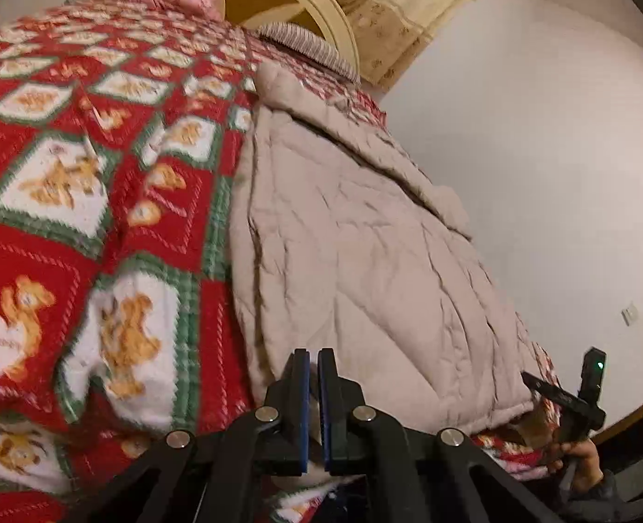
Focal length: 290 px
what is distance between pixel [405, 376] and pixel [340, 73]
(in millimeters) 1529
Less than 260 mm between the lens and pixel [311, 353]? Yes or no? Yes
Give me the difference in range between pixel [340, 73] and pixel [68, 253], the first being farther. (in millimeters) 1153
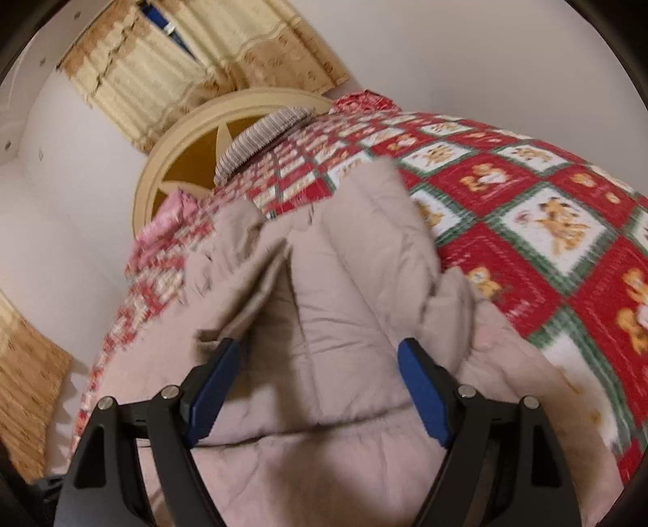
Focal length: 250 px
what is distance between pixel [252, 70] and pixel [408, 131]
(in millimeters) 1325
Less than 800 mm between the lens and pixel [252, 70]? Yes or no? No
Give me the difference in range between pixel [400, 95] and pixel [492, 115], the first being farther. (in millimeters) 421
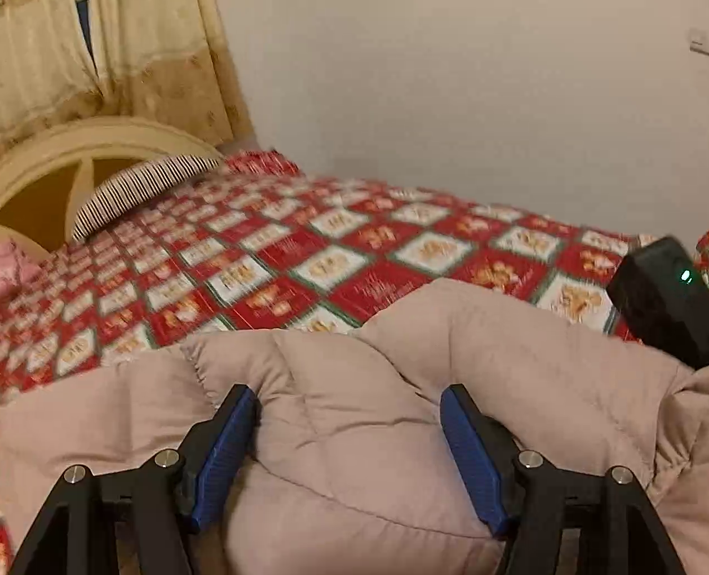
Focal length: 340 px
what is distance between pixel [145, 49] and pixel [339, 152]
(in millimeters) 1202
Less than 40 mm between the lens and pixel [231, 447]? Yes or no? No
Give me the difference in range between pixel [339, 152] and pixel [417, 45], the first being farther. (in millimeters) 698
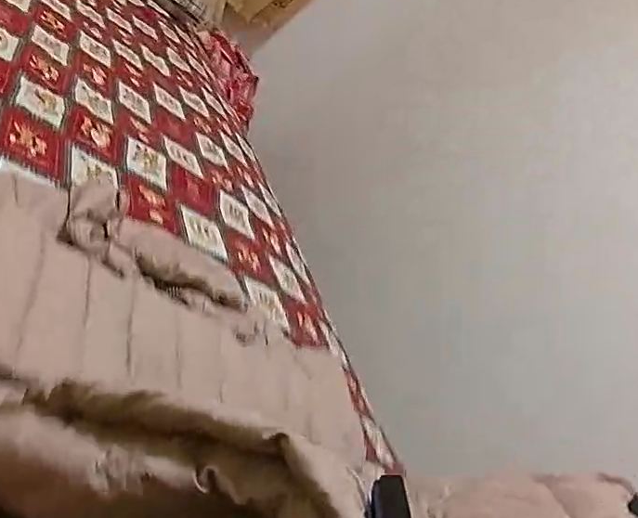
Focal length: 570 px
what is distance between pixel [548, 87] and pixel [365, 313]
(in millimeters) 973
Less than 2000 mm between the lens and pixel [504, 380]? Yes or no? Yes
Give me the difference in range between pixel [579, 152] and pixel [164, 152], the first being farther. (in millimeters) 731
